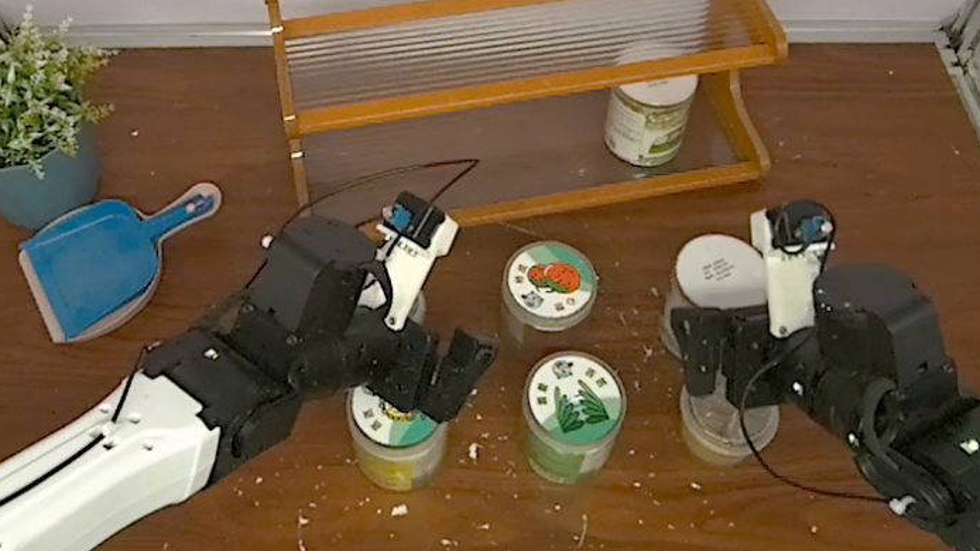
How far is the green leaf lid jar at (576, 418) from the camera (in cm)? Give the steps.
Opposite edges: (576, 351), (576, 485)
True size ≈ 11.2 cm
Size in the image = 485 - 351 = 134 px
Focal length ≈ 1020 px
Depth = focal length · true size / size in the image = 1020 · 11.2 / 134 = 85.3 cm
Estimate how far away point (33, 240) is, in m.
1.034
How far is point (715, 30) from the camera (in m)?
1.133
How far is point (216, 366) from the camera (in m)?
0.615
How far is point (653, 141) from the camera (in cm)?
105.9
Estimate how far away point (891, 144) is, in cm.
113.4
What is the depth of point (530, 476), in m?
0.891
